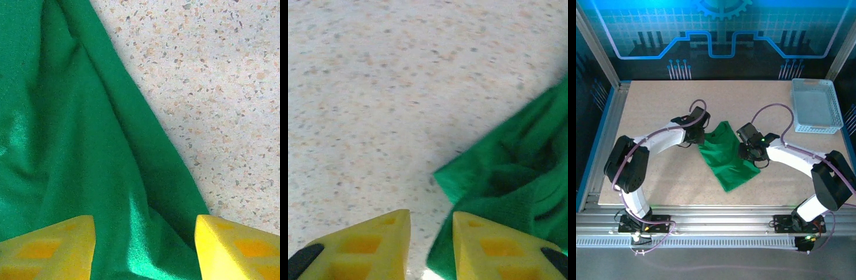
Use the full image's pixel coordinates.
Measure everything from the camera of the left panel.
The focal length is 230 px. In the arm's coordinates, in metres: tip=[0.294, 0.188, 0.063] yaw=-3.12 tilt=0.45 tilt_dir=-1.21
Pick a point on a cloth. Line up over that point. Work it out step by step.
Cloth: at (41, 116)
Going straight down, the gripper lands at: (156, 196)
Offset right in the image ≈ -0.074 m
Offset up in the image ≈ 0.051 m
Image right, in the arm's axes = (cos(yaw), sin(yaw)) = (cos(-3.12), sin(-3.12)) = (-1.000, -0.022)
Image up, in the arm's axes = (-sin(yaw), cos(yaw)) = (0.022, -1.000)
Move = offset right · image right + offset up · image up = -0.074 · (-1.000, -0.022) + 0.051 · (0.022, -1.000) = (0.075, -0.049) m
New position = tip + move = (0.294, 0.188) + (0.075, -0.049) = (0.369, 0.139) m
Length of the move = √(0.075² + (-0.049)²) = 0.090 m
Lined up to begin with (within 0.02 m)? 0.090 ≥ 0.02, so no
